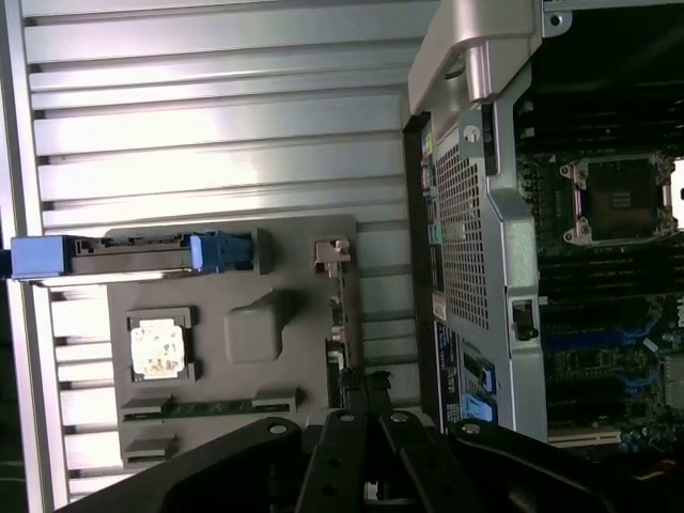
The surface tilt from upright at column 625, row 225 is 87°.
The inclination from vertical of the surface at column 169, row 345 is 89°.
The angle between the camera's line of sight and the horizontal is 89°.
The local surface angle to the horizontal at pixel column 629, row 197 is 1°.
